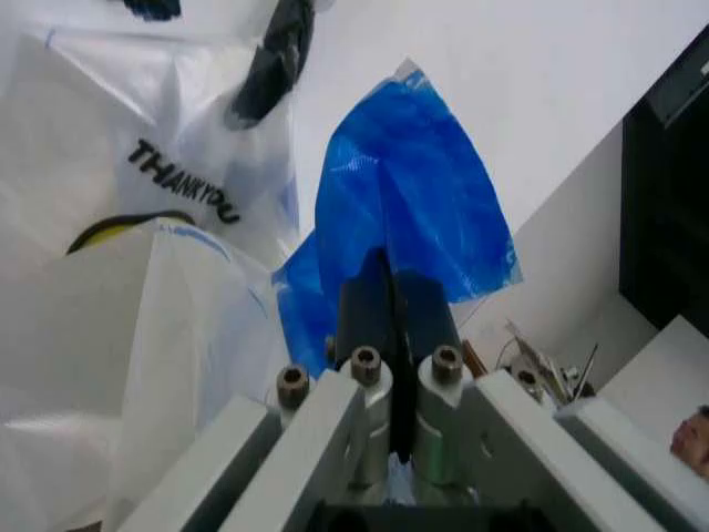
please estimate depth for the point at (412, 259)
12.6 centimetres.

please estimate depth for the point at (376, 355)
8.6 centimetres.

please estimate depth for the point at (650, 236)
413.2 centimetres.

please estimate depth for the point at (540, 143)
56.9 centimetres.

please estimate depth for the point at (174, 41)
28.6 centimetres.

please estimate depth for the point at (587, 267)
445.3 centimetres.

